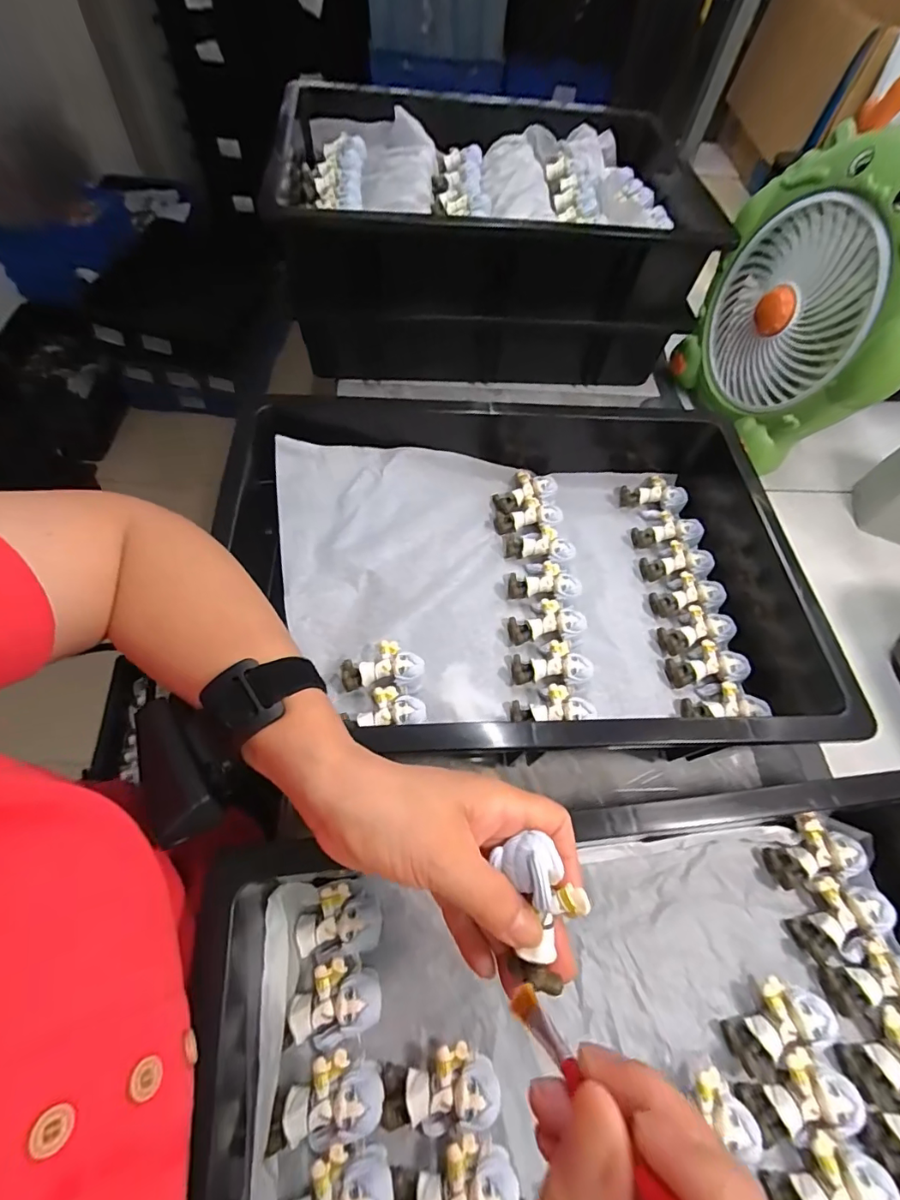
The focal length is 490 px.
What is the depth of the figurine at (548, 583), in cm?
44.7
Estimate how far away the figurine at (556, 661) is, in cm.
40.5
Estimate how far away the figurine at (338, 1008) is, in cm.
28.8
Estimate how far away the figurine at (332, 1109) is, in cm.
26.6
